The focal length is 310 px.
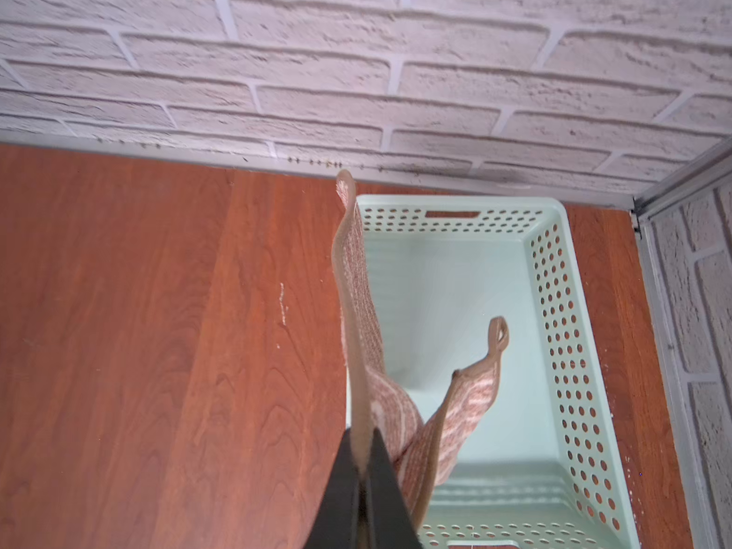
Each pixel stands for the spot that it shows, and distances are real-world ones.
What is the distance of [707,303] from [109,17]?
29.65 inches

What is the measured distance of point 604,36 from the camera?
28.3cm

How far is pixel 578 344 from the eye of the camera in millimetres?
337

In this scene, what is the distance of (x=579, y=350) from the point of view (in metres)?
0.34

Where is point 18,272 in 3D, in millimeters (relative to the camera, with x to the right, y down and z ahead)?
(-466, -3, 426)

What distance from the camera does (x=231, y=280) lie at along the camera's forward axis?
42.8 cm

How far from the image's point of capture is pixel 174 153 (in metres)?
0.47

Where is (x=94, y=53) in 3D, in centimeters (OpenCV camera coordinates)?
(-29.4, -22.4, 34.1)

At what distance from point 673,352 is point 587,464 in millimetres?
248

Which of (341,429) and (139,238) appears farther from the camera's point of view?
(139,238)

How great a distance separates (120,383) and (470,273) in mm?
459

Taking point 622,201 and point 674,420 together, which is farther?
point 622,201

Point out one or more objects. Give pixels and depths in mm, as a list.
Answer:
- pale mint-green perforated plastic basket (558, 333): 366 mm

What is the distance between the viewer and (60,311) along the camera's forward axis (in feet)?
1.35

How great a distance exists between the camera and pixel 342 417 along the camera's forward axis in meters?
0.38

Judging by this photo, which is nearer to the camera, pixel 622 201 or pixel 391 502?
pixel 391 502

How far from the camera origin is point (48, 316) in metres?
0.41

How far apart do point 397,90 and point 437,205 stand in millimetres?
131
